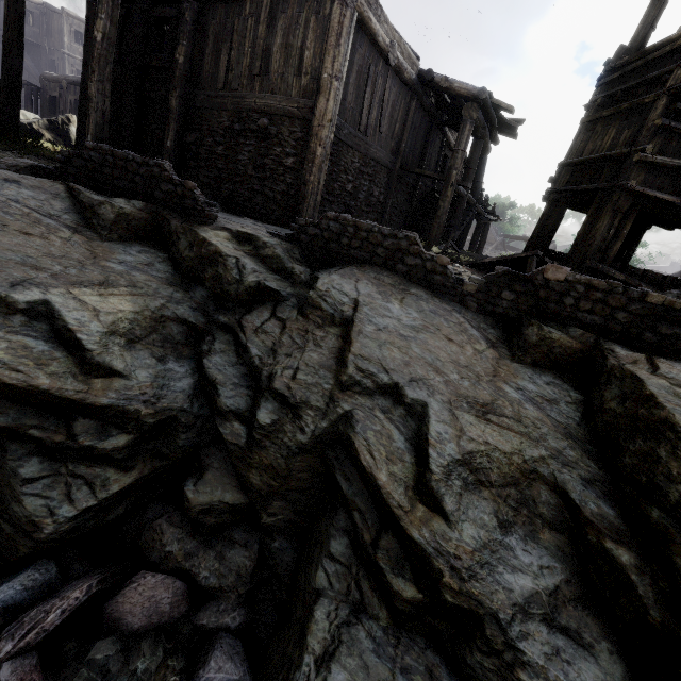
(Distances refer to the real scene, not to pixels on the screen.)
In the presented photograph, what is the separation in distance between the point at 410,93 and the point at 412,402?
11.6m

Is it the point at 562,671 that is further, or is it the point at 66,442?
the point at 66,442

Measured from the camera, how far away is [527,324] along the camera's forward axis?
5180mm

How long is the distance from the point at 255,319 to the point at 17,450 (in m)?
3.41

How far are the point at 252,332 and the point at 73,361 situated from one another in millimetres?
2349

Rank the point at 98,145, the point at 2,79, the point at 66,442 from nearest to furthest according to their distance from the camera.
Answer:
the point at 66,442
the point at 98,145
the point at 2,79

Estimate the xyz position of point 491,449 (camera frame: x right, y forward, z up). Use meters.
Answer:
(1.77, 4.00, -1.28)

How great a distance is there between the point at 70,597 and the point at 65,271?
13.2 ft

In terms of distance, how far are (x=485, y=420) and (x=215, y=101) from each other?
34.1 ft

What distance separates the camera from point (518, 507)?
3.98 metres

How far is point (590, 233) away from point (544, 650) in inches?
396

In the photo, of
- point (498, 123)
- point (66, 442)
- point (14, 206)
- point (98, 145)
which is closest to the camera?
point (66, 442)

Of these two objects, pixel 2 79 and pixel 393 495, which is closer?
pixel 393 495

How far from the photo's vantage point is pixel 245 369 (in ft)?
18.0

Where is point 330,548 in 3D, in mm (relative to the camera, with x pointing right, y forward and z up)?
(-124, 4184, -2556)

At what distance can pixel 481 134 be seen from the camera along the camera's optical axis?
41.1 feet

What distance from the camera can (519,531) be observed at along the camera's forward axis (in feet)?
12.6

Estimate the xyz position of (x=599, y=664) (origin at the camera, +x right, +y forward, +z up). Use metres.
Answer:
(2.54, 3.34, -3.17)

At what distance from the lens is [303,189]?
8.30 metres

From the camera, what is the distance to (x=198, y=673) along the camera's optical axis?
386 cm

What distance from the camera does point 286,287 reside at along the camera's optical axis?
5.98 metres

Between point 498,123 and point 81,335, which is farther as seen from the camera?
point 498,123

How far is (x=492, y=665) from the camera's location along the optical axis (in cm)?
332
